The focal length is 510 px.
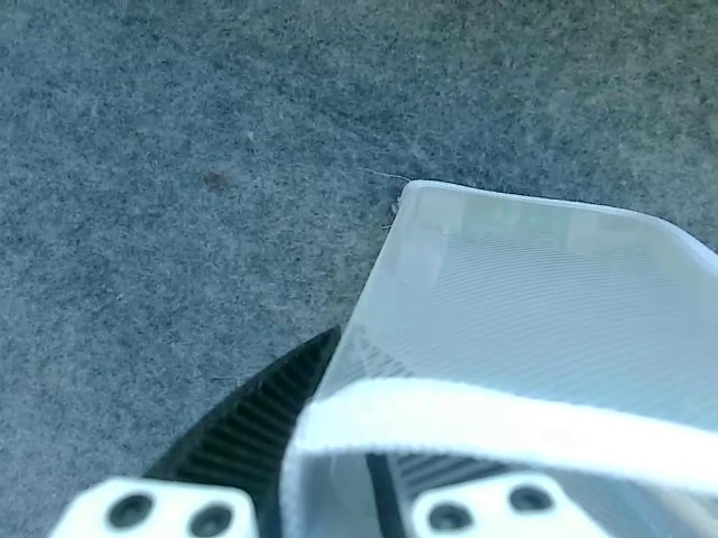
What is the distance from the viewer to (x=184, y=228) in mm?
241

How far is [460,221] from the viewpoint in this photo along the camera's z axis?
0.231 metres

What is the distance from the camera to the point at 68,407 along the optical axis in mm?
248

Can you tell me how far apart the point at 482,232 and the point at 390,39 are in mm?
99

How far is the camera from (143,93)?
238 mm

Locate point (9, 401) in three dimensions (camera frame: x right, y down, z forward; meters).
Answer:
(-0.172, 0.062, 0.249)

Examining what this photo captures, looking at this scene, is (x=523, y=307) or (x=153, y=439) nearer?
(x=523, y=307)

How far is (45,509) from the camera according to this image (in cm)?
25.2

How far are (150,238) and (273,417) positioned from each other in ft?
0.565

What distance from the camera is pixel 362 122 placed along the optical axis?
0.775 ft

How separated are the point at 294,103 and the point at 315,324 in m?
0.105

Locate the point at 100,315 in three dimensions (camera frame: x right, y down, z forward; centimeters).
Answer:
(-12.5, 1.9, 24.5)

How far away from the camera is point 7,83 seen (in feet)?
0.783

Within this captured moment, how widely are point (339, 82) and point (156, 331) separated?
0.483ft

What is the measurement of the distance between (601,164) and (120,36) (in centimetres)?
23.2

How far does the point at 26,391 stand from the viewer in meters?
0.248

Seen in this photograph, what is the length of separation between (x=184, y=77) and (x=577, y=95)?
0.598 feet

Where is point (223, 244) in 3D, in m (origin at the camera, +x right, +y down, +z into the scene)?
(-0.065, -0.015, 0.241)

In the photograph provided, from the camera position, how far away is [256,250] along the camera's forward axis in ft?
0.791
